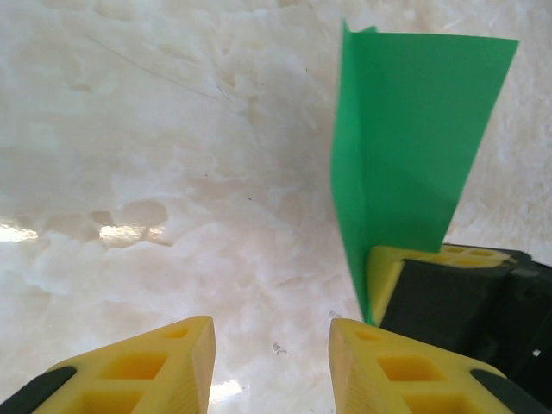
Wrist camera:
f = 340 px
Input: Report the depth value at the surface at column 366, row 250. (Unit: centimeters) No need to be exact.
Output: 17 centimeters
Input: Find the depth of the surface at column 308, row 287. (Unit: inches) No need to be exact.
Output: 10 inches
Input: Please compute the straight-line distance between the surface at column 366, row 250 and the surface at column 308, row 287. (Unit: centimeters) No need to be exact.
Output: 9 centimeters
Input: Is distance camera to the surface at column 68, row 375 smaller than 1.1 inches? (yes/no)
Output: No
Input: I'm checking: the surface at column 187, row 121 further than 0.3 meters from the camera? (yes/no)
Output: No
